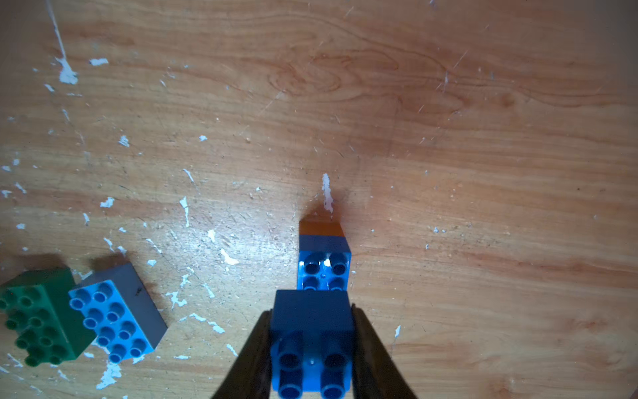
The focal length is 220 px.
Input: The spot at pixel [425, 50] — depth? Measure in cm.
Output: 14.1 cm.
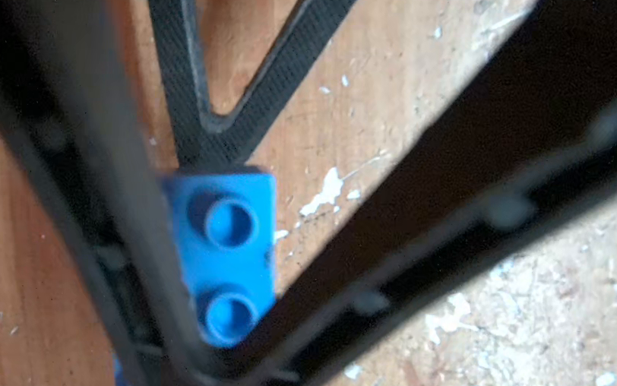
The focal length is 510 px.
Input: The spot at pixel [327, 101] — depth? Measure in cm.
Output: 17.1 cm.
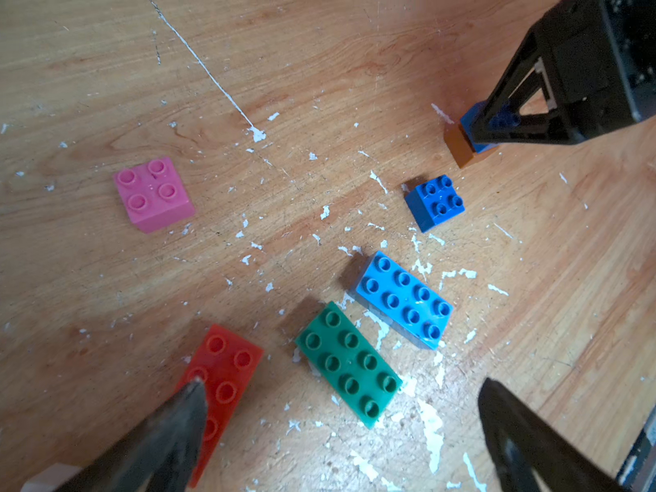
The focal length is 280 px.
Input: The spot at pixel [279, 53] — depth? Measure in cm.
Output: 23.6 cm.
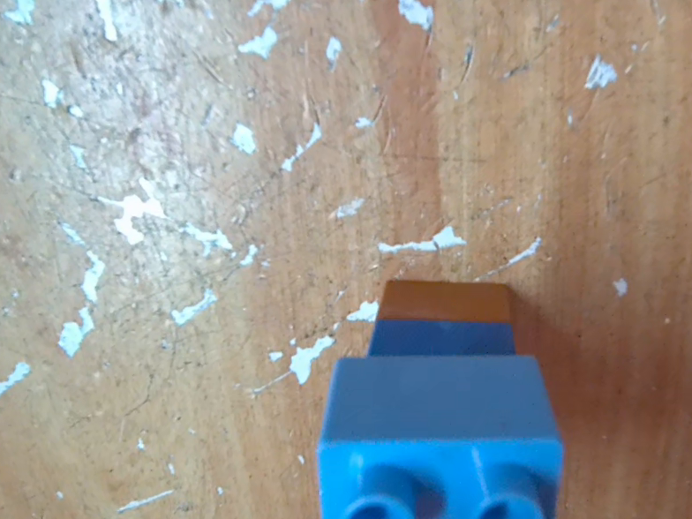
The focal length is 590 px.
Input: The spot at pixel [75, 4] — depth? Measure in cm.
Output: 14.4 cm.
